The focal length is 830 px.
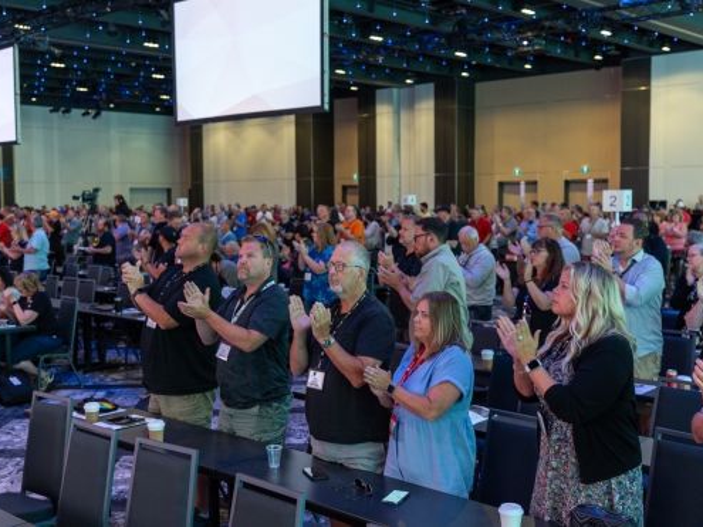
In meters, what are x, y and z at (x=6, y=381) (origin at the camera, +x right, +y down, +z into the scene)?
(-2.91, 0.99, 6.99)

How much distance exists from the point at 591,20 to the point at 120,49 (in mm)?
9545

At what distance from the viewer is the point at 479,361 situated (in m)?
5.37

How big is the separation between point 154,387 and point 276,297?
886 millimetres

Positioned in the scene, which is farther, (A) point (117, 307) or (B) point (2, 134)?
(B) point (2, 134)

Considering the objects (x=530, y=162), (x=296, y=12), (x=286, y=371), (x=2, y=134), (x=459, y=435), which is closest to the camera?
(x=459, y=435)

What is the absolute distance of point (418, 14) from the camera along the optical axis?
625 inches

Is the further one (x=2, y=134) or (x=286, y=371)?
(x=2, y=134)

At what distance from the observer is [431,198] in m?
24.2

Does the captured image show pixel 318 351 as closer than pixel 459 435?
No

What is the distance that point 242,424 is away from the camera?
12.7 ft

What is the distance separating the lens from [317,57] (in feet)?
19.5

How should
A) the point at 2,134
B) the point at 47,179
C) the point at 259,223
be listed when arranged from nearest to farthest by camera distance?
the point at 259,223, the point at 2,134, the point at 47,179

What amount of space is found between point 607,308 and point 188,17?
5.35 meters

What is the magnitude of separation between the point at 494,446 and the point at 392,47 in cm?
1575

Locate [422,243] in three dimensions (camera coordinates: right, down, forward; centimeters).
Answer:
(49, -14, 568)

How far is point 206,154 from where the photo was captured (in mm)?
29720

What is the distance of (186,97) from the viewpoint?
7134 mm

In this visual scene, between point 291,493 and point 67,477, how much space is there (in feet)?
4.26

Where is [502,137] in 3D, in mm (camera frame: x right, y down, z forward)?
(4374, -3671, 23990)

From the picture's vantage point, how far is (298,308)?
348cm

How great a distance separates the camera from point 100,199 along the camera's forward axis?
2982cm

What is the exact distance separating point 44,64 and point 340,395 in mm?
19533
